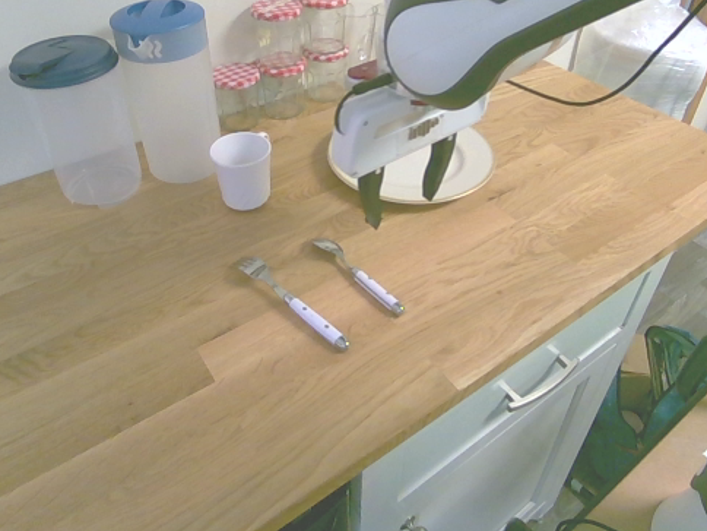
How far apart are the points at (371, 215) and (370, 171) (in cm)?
8.0
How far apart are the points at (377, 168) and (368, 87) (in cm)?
10.0
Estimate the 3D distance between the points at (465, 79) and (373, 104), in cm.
15.9
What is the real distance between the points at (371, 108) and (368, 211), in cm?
16.1
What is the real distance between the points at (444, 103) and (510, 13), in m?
0.085
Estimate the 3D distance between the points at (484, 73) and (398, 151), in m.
0.217
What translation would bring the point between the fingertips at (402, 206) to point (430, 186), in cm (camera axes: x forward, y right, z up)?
0.7, 3.5, 2.5
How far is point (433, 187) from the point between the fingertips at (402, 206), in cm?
4.5
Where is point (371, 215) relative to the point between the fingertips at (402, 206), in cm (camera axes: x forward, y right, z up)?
-2.8, -3.9, -0.9
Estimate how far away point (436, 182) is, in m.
0.695
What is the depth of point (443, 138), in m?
0.656
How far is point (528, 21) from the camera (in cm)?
36.1
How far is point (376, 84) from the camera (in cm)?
55.4
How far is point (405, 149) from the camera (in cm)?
61.2
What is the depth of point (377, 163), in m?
0.597
